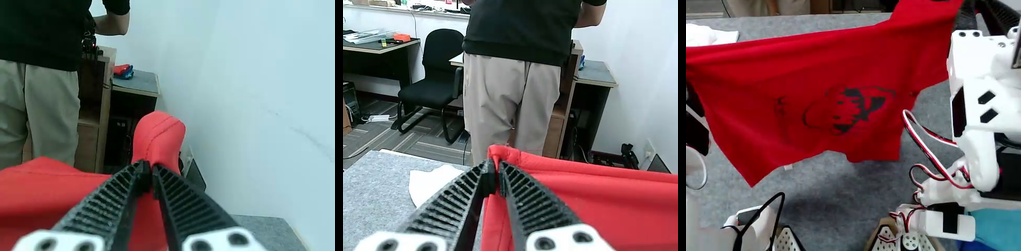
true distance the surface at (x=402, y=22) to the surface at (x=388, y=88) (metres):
0.7
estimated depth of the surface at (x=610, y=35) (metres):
1.5
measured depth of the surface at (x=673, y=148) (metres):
1.2
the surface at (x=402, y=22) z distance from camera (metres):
2.0
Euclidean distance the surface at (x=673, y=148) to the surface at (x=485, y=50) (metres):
1.1
